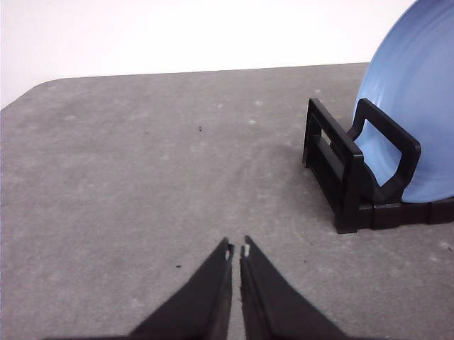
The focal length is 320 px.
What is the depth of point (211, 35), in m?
0.658
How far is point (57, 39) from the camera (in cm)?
64.9
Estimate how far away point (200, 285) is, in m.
0.087
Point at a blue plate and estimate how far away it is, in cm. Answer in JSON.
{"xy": [408, 78], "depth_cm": 33.2}
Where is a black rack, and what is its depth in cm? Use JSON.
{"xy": [362, 203], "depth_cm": 28.0}
